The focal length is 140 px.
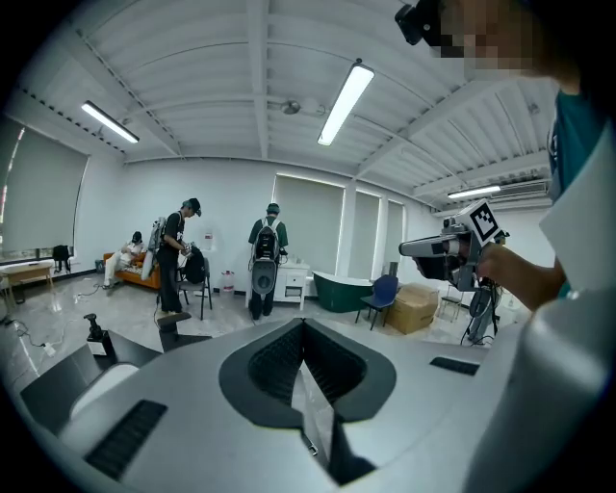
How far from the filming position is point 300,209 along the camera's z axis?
3101 millimetres

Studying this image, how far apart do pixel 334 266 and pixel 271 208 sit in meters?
1.972

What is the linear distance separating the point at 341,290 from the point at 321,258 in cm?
95.7

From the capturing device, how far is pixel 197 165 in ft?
8.092

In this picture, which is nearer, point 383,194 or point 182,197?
point 182,197

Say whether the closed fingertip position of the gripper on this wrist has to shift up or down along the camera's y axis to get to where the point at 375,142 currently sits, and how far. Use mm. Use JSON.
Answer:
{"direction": "up", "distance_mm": 1804}

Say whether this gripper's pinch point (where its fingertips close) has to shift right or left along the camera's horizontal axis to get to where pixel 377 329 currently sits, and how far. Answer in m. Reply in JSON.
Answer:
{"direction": "right", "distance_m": 1.096}

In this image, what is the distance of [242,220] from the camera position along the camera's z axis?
2754 mm

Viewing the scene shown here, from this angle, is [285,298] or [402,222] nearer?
[285,298]

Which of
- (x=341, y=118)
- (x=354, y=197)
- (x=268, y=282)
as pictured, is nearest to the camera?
(x=341, y=118)

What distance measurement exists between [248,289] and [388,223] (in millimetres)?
3652

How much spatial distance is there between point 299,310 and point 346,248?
1.703 m

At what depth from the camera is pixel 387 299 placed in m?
2.110

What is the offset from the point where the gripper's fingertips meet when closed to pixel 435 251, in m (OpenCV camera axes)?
(0.213, -0.044, 0.093)

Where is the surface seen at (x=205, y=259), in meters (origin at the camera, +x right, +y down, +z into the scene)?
(-1.622, 0.208, 2.034)

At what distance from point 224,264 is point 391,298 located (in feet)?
10.177

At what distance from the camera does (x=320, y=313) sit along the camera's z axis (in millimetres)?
2491

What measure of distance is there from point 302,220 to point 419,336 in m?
3.062

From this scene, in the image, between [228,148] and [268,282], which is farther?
[228,148]

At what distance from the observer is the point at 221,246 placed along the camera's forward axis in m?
2.666

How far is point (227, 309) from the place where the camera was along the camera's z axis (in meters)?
2.116

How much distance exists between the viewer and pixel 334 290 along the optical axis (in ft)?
8.196

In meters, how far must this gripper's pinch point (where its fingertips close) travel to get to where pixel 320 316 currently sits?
2.553

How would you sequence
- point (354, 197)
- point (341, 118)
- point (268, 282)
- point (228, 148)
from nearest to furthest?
point (341, 118), point (268, 282), point (228, 148), point (354, 197)

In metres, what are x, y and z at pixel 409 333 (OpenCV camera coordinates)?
(1.629, 1.396, 1.834)

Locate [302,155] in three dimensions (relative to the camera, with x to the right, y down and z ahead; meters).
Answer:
(-0.098, -1.871, 2.698)

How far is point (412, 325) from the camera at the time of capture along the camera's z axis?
1.833 meters
